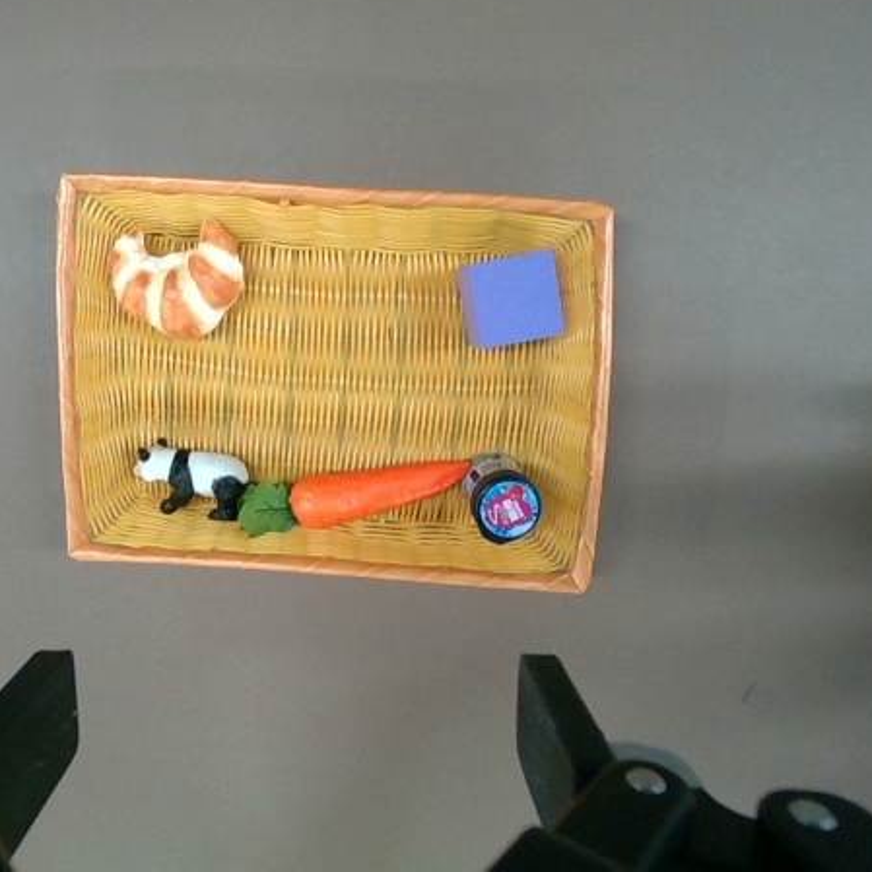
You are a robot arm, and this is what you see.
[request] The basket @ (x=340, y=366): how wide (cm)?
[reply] 27.9 centimeters
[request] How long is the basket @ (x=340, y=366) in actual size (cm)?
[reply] 39.6 centimeters
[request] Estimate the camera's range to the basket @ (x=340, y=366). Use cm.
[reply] 60.3 centimeters
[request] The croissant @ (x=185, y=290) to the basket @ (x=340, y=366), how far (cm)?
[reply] 13.5 centimeters
